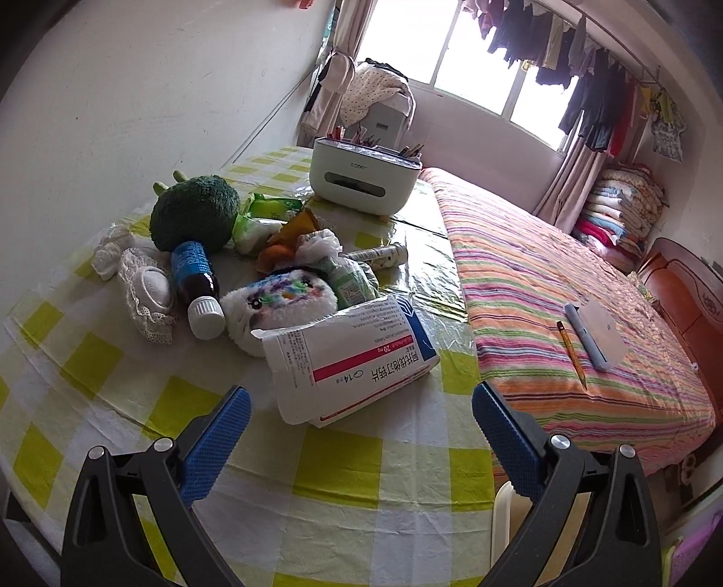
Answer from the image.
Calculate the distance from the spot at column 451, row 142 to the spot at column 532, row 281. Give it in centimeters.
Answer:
I get 229.3 centimeters.
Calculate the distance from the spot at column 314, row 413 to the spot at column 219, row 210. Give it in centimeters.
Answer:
I get 23.0 centimeters.
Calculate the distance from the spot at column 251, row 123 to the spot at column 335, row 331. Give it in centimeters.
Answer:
I get 113.1 centimeters.
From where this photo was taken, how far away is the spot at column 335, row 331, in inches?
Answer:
Roughly 7.1 inches from the viewpoint.
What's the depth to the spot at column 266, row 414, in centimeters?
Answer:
Somewhere near 18.1 centimeters.
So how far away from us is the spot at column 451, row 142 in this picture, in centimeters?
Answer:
Maybe 217.2 centimeters.
